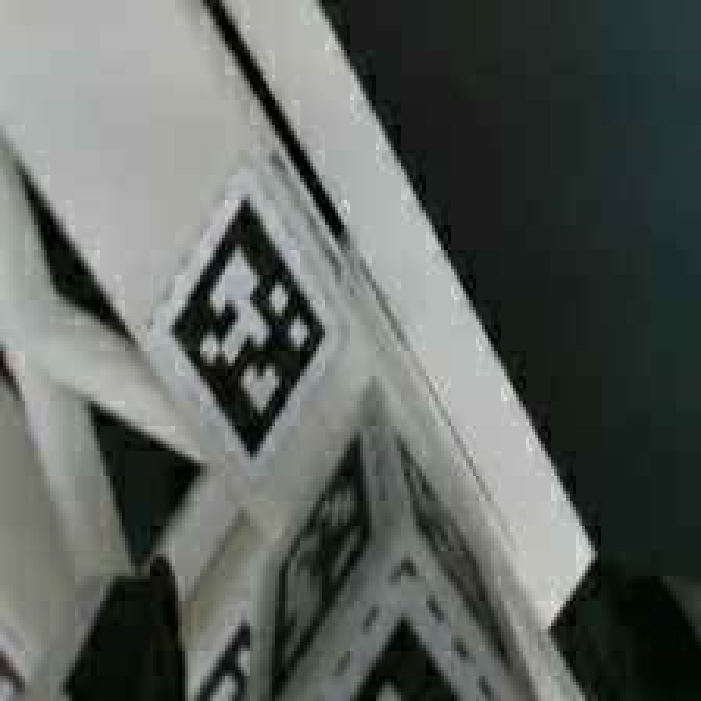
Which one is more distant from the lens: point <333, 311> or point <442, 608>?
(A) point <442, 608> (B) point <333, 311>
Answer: (B)
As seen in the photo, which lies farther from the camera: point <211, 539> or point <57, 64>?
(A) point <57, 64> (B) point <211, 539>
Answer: (B)
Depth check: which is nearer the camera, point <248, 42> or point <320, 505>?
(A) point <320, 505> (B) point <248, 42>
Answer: (A)
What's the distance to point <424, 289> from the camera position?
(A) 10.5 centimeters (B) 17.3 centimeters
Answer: (B)
